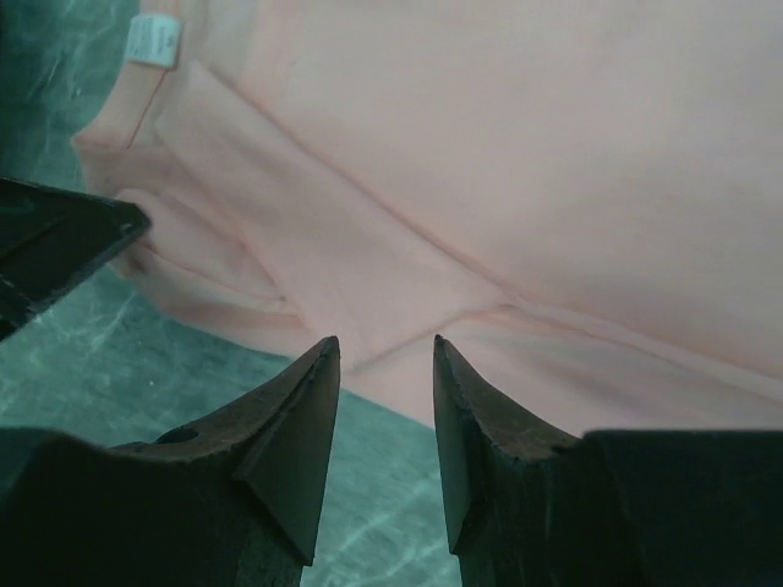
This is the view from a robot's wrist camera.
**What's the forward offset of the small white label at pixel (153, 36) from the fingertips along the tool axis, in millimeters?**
190mm

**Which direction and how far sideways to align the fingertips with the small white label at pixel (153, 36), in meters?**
left 0.131m

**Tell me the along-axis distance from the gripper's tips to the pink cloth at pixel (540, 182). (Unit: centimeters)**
10.7cm

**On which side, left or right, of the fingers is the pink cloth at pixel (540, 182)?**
right

